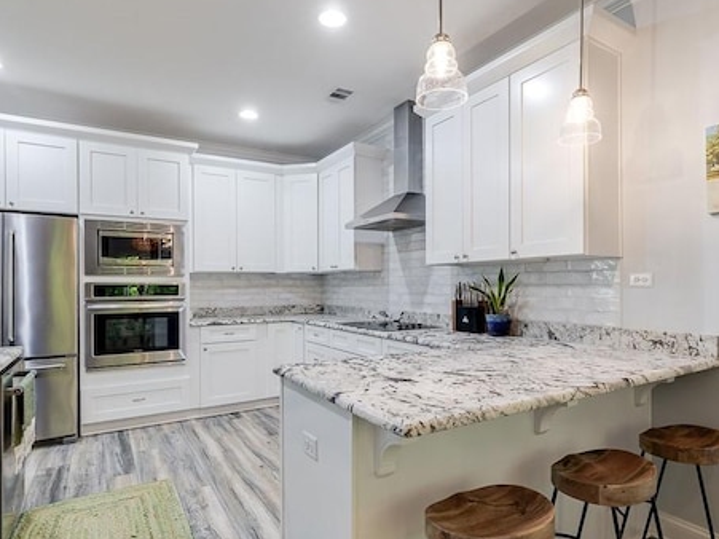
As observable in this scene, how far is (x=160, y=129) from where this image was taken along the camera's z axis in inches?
184

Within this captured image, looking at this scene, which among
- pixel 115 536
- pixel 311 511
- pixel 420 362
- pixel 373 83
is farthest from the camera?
pixel 373 83

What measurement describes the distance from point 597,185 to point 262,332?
135 inches

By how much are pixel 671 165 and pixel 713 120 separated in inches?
9.5

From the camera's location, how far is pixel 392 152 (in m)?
4.38

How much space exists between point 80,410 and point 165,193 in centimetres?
203

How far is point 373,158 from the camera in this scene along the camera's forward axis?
14.8ft

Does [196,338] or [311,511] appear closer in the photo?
[311,511]

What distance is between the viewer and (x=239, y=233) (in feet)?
15.9

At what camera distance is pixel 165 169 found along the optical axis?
4270 mm

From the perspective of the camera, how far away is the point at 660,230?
7.47ft

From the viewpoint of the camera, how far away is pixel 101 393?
3867mm

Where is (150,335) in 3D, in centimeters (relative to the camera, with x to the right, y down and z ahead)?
(-190, 61, 410)

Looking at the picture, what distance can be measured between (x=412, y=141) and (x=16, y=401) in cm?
323

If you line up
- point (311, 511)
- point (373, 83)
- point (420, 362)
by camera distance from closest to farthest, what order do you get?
point (311, 511) → point (420, 362) → point (373, 83)

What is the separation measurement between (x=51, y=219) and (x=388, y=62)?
9.54ft

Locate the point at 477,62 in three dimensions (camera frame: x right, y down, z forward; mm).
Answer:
(855, -1483, 3328)

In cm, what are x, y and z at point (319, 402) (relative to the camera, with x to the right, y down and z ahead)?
(-14, 47, 157)

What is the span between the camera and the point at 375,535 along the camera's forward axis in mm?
1403

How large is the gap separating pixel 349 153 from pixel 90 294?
2614 millimetres

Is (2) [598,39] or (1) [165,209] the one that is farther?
(1) [165,209]

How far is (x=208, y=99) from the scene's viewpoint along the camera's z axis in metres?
3.90

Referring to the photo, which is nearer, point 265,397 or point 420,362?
point 420,362
